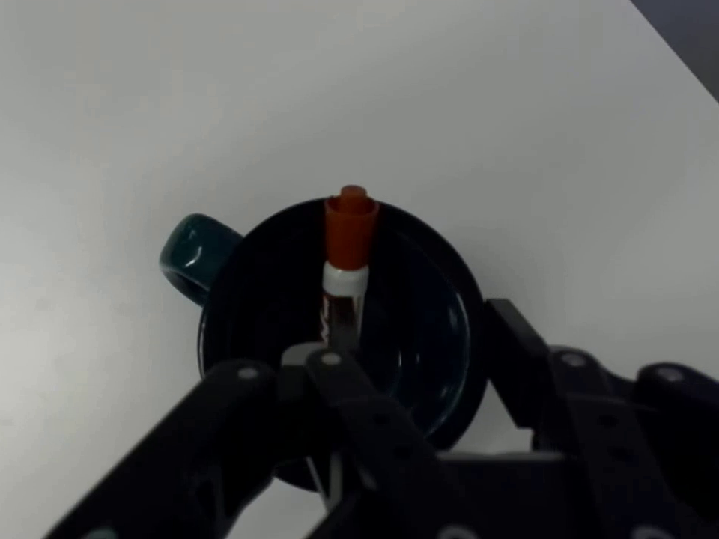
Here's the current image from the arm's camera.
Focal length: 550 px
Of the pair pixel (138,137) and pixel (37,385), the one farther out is pixel (138,137).
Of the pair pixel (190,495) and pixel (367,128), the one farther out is pixel (367,128).
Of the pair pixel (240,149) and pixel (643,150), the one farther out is pixel (643,150).
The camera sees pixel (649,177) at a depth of 13.4 in.
